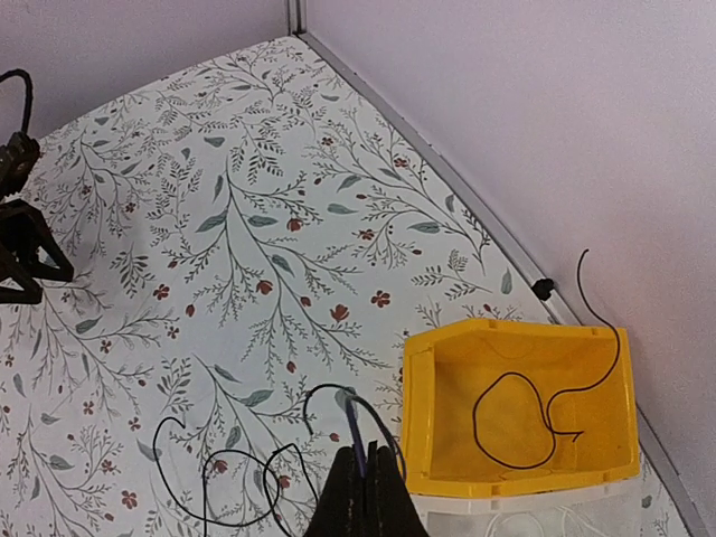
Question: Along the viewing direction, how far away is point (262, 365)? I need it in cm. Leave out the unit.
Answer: 31.1

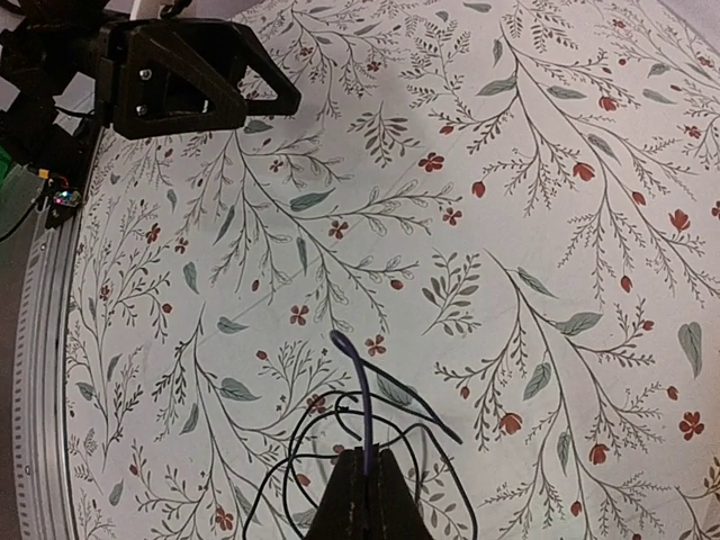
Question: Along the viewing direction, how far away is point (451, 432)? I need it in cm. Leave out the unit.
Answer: 18.8

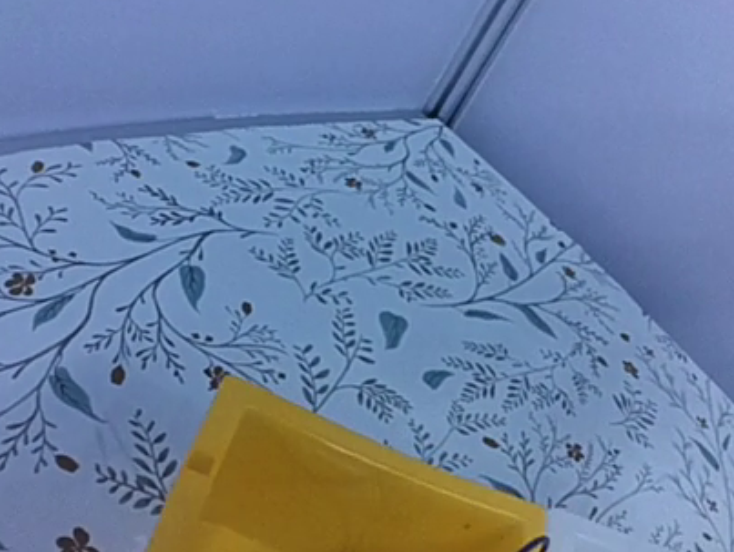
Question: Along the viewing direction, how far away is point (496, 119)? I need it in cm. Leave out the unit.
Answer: 65.5

